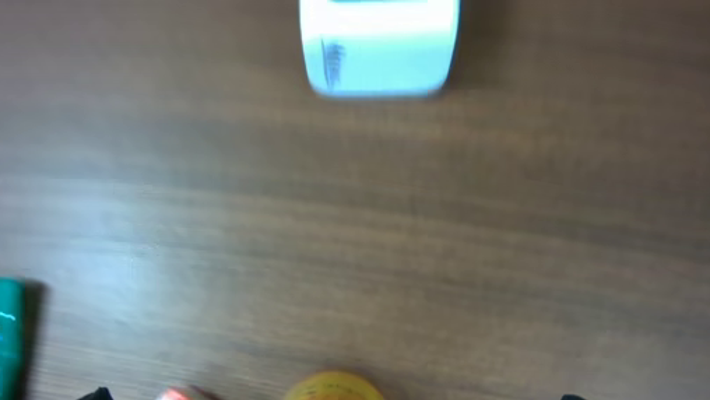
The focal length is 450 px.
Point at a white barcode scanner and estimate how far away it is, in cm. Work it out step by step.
Position in the image: (380, 42)
Edges: (303, 48), (453, 48)
Size in pixels = 453 - 303 = 150 px
True size ~ 8.9 cm
Depth = focal length * true size / size in pixels = 450 * 8.9 / 150 = 26.7 cm
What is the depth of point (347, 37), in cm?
25.9
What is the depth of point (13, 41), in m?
0.34
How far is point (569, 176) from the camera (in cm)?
29.0
